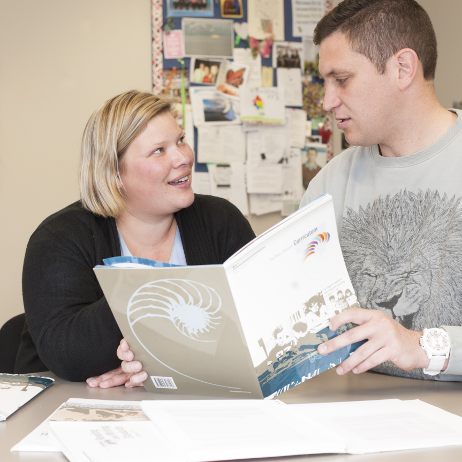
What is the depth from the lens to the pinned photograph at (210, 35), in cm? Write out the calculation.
Edge pixels: (182, 36), (233, 36)
Physical span across the line of sight ~ 28.7 cm
Span in the image = 233 - 182 = 51 px
Focal length ~ 580 px
Depth = focal length * physical span / span in the image = 580 * 28.7 / 51 = 326.4 cm
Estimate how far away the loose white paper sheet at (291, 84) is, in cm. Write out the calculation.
Edge pixels: (288, 68), (290, 106)
Physical span across the line of sight ~ 23.2 cm
Span in the image = sqrt((290 - 288)**2 + (106 - 68)**2) = 38 px
Depth = focal length * physical span / span in the image = 580 * 23.2 / 38 = 354.1 cm
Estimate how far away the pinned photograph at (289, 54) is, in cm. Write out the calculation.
Edge pixels: (272, 54), (303, 54)
Physical span across the line of sight ~ 18.5 cm
Span in the image = 303 - 272 = 31 px
Depth = focal length * physical span / span in the image = 580 * 18.5 / 31 = 346.1 cm
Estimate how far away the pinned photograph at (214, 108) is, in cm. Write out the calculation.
Edge pixels: (191, 104), (239, 104)
Physical span across the line of sight ~ 27.7 cm
Span in the image = 239 - 191 = 48 px
Depth = focal length * physical span / span in the image = 580 * 27.7 / 48 = 334.7 cm
